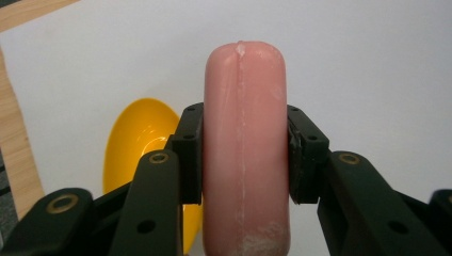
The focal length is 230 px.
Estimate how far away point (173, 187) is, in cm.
6.4
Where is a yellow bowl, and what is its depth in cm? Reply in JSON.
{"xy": [146, 123], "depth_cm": 19.7}
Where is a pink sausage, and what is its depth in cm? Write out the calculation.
Pixel: (245, 182)
Edge pixels: (204, 148), (287, 148)
Span in the image = 287 - 204 = 83 px
Actual span ~ 3.0 cm
Distance = focal length * actual span / span in the image = 230 * 3.0 / 83 = 8.3 cm
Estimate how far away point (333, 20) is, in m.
0.281
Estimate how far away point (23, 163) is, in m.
0.224
